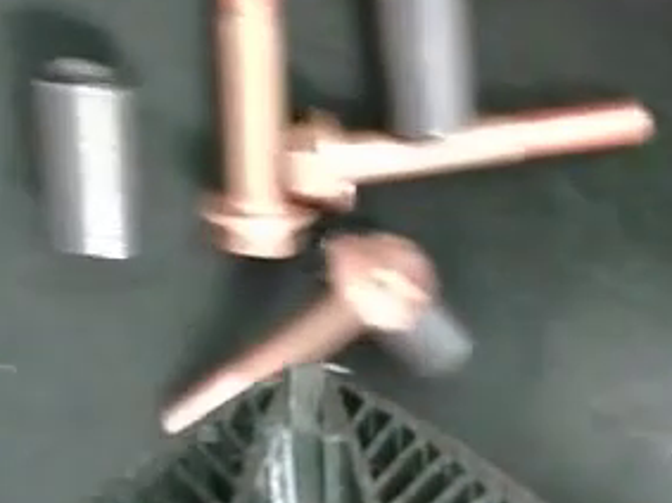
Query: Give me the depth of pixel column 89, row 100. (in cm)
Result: 21.6 centimeters.
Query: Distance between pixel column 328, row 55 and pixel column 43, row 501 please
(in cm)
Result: 12.6 centimeters.
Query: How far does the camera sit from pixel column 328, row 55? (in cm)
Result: 21.9 centimeters.
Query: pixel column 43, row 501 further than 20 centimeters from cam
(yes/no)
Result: Yes.
